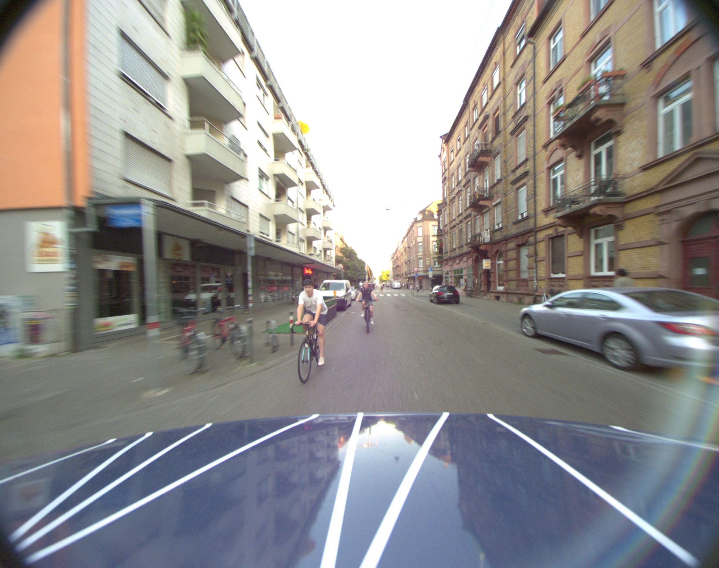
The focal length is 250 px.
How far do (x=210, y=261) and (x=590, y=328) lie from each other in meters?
12.8

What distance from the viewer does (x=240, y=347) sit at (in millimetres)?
5280

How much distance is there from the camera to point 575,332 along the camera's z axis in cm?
545

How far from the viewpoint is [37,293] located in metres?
6.07

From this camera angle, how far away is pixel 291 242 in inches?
817

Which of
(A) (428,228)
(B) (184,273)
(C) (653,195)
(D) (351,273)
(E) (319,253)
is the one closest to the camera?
(C) (653,195)

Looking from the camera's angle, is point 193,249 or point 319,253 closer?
point 193,249

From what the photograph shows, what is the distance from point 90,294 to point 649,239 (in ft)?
54.9

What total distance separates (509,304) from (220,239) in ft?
57.7

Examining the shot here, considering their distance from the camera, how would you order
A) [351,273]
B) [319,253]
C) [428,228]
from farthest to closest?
[351,273] → [428,228] → [319,253]

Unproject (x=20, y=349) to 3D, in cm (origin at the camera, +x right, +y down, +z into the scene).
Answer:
(-779, 142, 578)

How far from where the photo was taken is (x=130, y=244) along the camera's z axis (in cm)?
753

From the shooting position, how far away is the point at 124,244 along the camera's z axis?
7.36 meters

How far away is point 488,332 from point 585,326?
3882 mm

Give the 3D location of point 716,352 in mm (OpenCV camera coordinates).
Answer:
(4959, 915, 3518)

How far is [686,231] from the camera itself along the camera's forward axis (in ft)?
24.8

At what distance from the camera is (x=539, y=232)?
45.5 feet

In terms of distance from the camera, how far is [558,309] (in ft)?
20.8

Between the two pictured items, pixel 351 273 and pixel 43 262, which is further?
pixel 351 273

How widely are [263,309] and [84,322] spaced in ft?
32.5

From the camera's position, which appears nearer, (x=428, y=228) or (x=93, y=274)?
(x=93, y=274)

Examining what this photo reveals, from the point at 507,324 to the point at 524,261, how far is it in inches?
316

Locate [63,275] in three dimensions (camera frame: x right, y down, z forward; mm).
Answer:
(-7056, -270, 5999)
